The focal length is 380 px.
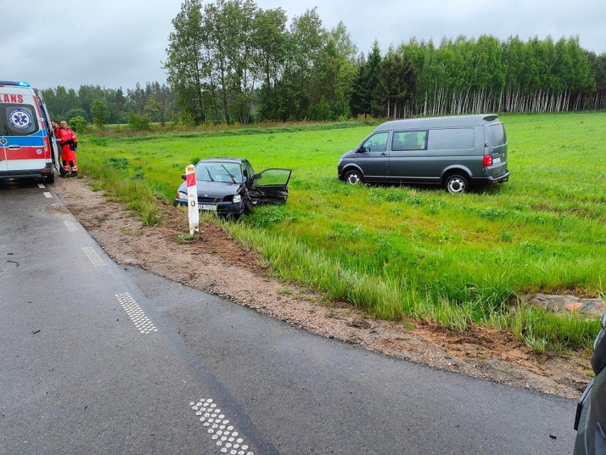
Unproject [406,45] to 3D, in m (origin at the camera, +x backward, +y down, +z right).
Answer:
(-78.94, -37.74, 21.45)

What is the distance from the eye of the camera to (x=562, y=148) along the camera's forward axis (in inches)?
808

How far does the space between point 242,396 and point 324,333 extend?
3.73 ft

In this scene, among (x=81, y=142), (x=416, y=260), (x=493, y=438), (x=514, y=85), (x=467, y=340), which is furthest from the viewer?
(x=514, y=85)

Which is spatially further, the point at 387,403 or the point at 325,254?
the point at 325,254

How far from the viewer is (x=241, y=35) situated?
62.3 meters

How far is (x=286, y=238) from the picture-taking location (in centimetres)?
714

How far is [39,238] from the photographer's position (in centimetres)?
714

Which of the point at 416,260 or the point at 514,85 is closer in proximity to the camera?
the point at 416,260

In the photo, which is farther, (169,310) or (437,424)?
(169,310)

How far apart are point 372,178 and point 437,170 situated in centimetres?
220

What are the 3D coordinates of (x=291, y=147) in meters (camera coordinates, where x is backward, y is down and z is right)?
(-28.61, -6.04, -0.83)

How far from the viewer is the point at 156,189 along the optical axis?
12.6 metres

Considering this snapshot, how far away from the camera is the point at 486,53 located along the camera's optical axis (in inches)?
2926

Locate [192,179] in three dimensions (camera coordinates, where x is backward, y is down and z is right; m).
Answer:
(-7.01, -0.89, -2.04)

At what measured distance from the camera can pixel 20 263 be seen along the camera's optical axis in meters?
5.78

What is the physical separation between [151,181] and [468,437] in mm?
13988

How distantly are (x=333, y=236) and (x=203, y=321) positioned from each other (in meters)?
4.05

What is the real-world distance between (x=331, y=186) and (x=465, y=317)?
362 inches

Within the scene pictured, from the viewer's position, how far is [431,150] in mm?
11609

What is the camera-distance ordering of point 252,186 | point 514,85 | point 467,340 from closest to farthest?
point 467,340, point 252,186, point 514,85

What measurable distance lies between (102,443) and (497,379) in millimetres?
2875

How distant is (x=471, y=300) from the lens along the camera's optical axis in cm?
459
